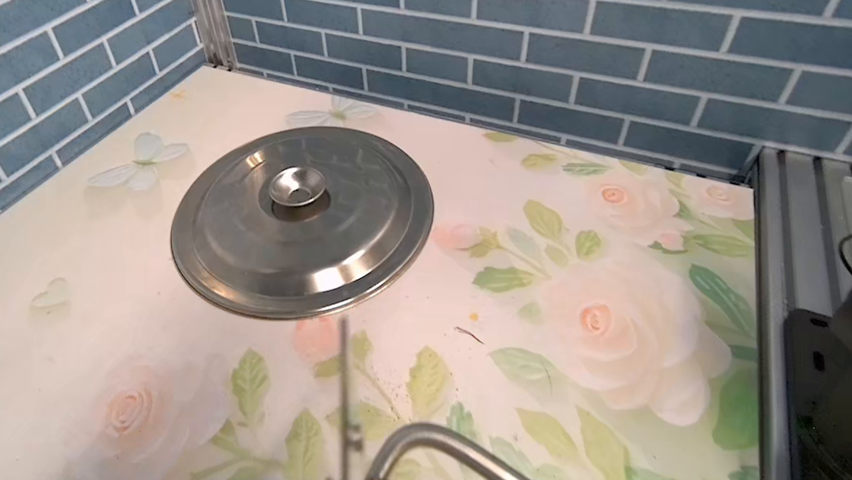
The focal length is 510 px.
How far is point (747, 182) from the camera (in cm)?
53.9
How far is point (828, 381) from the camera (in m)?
0.343
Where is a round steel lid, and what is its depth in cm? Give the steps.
Location: (304, 218)
Endpoints: (171, 247), (432, 197)
Size in the image = √((432 − 171)² + (247 − 197)²) = 266 px
Real size ≈ 25.6 cm
Distance from the camera = focal length × real size ÷ size in the image = 510 × 25.6 ÷ 266 = 49.1 cm
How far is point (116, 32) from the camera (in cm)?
64.0
